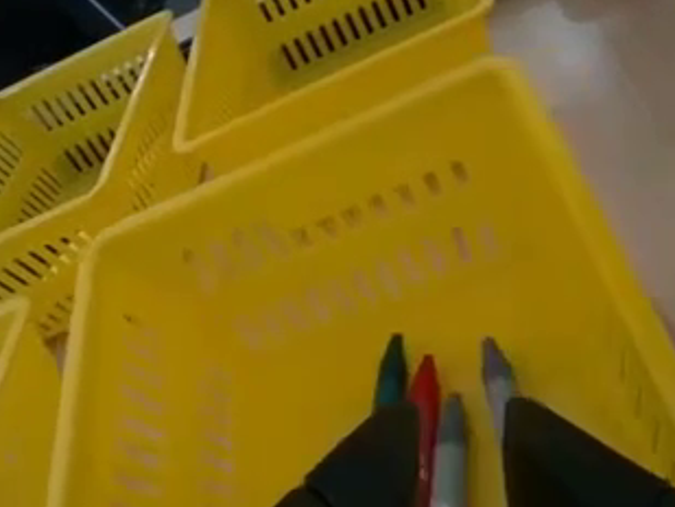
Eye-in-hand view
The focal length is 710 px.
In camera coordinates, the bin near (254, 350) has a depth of 21 cm.
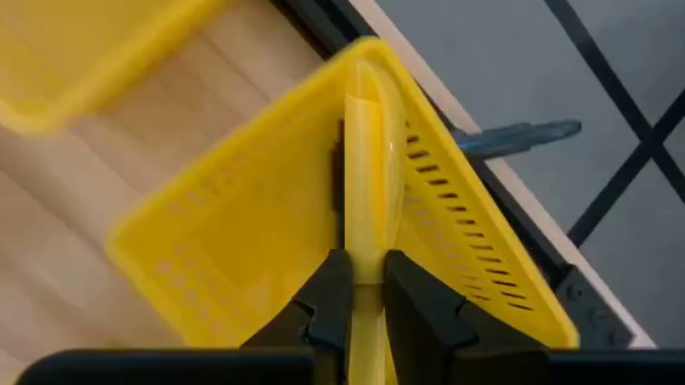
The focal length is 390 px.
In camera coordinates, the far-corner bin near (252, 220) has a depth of 18 cm.
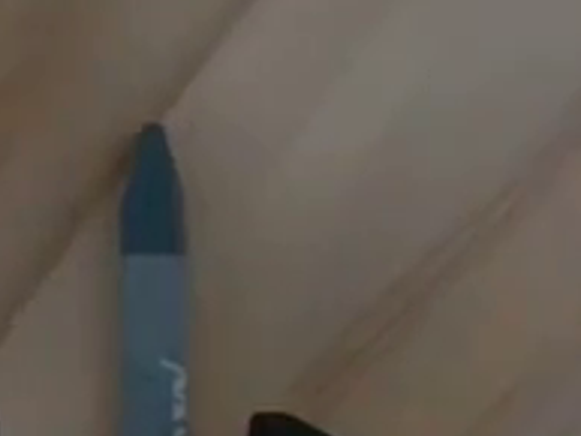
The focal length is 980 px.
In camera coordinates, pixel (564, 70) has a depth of 13 cm.
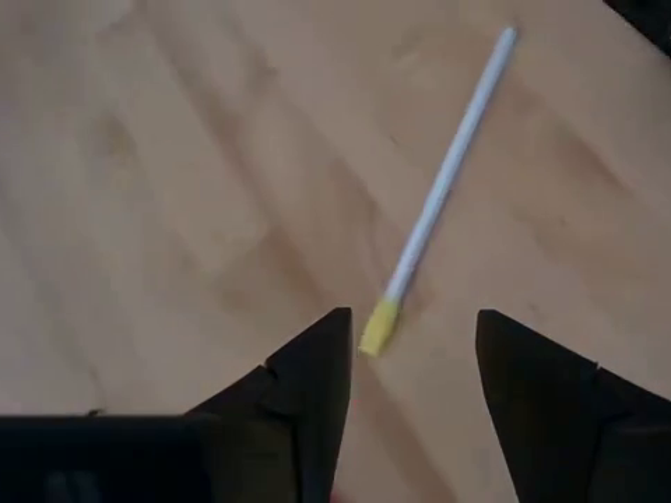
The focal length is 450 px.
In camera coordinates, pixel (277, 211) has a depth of 24 cm.
